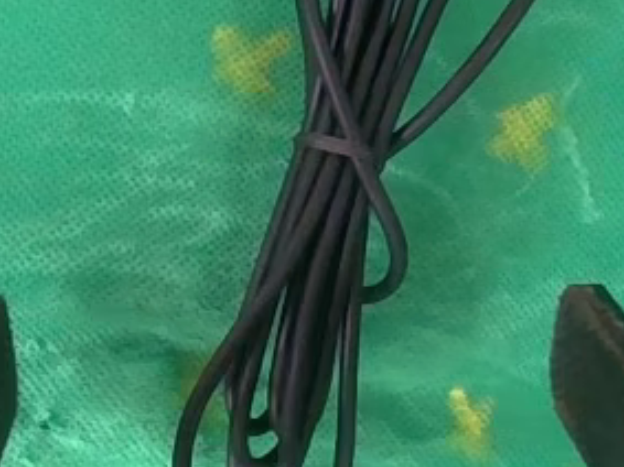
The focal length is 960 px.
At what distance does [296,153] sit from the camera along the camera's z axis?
16.1 centimetres

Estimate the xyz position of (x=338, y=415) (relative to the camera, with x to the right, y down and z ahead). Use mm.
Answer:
(4, 34, 179)

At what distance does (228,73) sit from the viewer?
0.169 m

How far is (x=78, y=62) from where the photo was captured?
161 millimetres

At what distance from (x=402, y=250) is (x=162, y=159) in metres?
0.046

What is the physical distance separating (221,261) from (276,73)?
0.035 m

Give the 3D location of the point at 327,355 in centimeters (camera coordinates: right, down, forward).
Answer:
(0.2, 2.1, 16.6)

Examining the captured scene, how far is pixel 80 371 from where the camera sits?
0.168m

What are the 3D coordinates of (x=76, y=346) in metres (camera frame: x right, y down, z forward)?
(-0.042, 0.020, 0.167)

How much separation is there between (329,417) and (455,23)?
7.7cm

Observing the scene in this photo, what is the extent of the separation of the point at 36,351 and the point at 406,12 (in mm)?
86

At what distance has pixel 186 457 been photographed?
16.9 cm

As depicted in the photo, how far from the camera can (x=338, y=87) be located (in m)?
0.156

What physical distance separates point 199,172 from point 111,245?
0.020m

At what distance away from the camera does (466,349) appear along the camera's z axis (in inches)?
7.51

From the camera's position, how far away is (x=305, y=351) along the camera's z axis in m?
0.164

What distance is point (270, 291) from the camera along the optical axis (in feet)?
0.527
